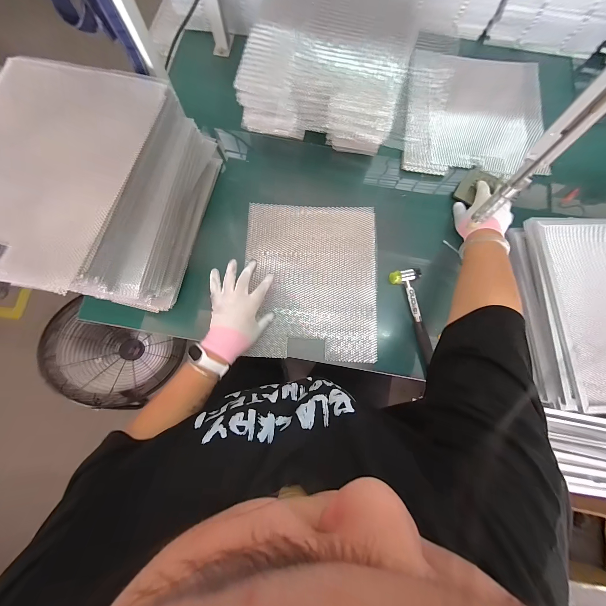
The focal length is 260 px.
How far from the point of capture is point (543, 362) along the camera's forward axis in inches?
18.42

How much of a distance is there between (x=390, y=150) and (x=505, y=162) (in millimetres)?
260

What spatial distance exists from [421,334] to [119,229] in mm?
553

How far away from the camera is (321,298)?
0.536 metres

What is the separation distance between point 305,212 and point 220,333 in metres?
0.320

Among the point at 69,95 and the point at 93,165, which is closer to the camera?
the point at 69,95

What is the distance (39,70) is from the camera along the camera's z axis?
0.407 m

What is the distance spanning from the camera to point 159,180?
44.2cm

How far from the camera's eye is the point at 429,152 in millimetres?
581

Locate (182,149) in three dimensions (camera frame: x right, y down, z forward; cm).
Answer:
(-21.9, -28.0, 47.1)

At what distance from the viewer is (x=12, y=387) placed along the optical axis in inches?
51.58

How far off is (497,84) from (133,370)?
4.584 feet

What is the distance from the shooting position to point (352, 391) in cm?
70.4

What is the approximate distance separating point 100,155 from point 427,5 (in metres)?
0.846

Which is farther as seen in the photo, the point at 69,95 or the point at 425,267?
the point at 425,267

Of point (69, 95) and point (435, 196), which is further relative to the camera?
point (435, 196)

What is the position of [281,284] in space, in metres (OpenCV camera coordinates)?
(-0.045, -0.038, 0.538)

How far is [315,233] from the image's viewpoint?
0.566 metres

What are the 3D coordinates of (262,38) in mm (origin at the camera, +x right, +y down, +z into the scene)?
(-72, -471, 460)

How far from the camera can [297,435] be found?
30.9 centimetres

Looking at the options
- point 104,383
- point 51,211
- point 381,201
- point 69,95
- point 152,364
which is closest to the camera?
point 69,95

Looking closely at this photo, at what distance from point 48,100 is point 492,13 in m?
1.000

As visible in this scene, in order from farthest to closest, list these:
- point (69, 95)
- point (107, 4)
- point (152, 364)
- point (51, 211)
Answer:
point (152, 364), point (51, 211), point (69, 95), point (107, 4)
